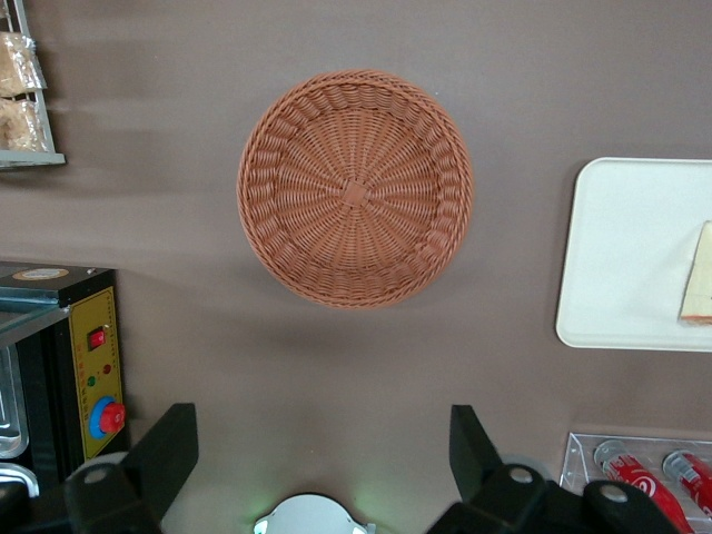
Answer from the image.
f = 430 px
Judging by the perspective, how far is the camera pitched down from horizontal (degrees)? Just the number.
77

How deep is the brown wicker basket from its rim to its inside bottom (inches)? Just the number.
1.9

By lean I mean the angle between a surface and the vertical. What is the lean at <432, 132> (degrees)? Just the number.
30

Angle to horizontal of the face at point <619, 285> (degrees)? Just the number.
0

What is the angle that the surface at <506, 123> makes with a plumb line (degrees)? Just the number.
90

